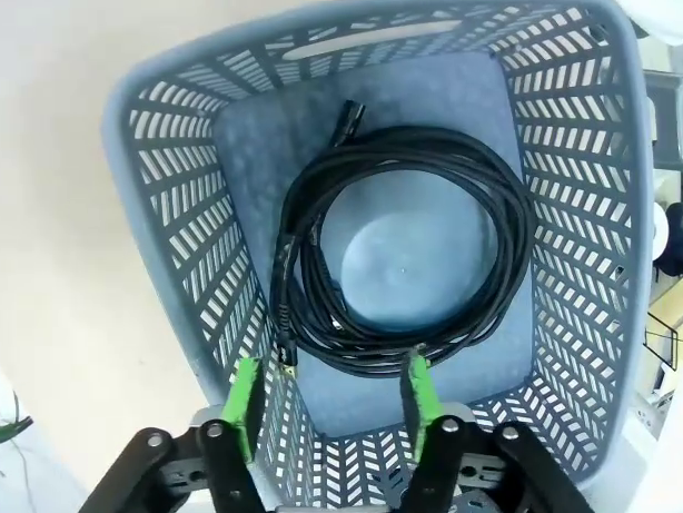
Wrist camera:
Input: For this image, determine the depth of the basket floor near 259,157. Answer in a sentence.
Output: The depth of the basket floor near 259,157 is 0.248 metres.
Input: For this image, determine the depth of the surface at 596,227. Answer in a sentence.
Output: The depth of the surface at 596,227 is 0.194 metres.
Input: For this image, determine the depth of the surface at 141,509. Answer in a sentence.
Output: The depth of the surface at 141,509 is 0.074 metres.
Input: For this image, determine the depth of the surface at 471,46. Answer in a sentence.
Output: The depth of the surface at 471,46 is 0.214 metres.
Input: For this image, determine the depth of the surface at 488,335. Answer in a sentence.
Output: The depth of the surface at 488,335 is 0.281 metres.
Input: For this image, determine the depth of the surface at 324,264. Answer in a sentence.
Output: The depth of the surface at 324,264 is 0.269 metres.
